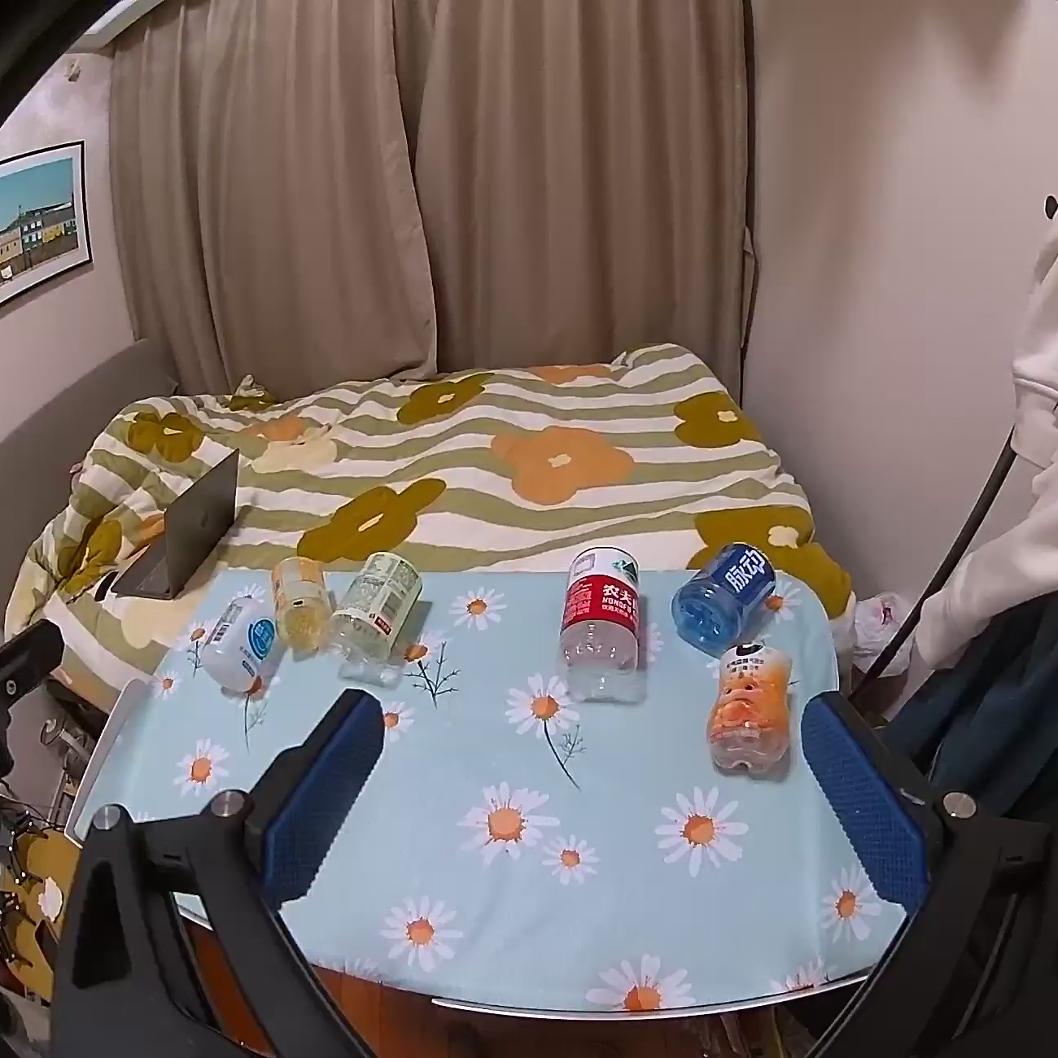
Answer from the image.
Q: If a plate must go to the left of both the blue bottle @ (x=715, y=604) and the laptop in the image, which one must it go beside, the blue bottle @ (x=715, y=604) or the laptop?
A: the laptop
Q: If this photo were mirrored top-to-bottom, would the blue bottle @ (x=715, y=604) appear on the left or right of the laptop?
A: right
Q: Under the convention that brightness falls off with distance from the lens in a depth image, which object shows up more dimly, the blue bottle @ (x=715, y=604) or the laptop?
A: the laptop
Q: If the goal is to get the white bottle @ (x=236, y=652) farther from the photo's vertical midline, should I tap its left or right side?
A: right
